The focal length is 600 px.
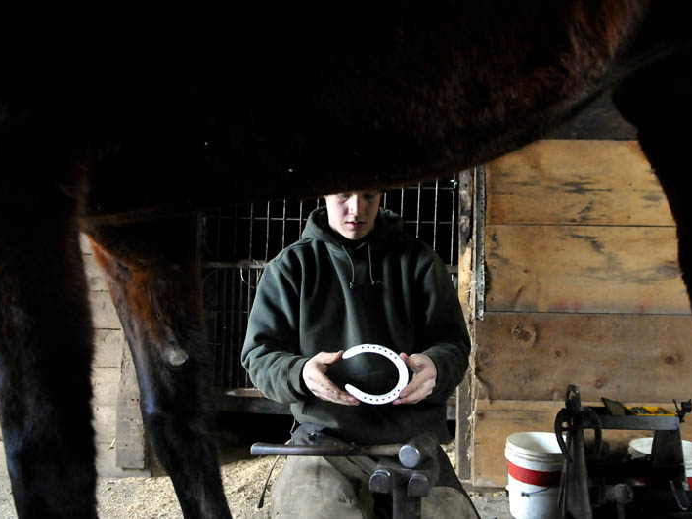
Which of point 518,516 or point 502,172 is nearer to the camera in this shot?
point 518,516

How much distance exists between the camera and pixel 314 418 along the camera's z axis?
125 cm

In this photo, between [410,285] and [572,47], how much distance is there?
29.6 inches

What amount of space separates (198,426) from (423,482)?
497mm

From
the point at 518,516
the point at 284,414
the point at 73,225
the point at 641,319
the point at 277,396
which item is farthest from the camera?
the point at 284,414

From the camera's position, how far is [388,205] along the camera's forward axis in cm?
309

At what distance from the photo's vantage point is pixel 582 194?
2.07 metres

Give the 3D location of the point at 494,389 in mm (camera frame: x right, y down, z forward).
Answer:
(513, 450, 2071)

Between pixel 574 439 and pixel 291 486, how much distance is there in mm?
589

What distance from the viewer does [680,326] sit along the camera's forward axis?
202cm

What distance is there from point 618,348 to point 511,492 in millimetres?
710

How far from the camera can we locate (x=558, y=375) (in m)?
2.05

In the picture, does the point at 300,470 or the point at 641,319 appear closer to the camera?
the point at 300,470

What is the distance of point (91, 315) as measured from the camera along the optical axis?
0.71m

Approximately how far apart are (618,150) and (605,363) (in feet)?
2.43

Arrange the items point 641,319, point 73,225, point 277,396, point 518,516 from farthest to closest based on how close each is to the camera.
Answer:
point 641,319 → point 518,516 → point 277,396 → point 73,225

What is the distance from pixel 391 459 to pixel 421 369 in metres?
0.25

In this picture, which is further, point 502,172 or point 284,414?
point 284,414

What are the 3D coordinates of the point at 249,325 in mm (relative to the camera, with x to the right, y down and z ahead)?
(-217, 150, 1364)

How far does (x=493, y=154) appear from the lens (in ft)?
2.49

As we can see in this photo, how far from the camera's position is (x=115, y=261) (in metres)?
1.21

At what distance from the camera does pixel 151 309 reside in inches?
46.0

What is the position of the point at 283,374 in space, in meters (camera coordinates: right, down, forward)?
(-0.12, 0.22, 1.16)
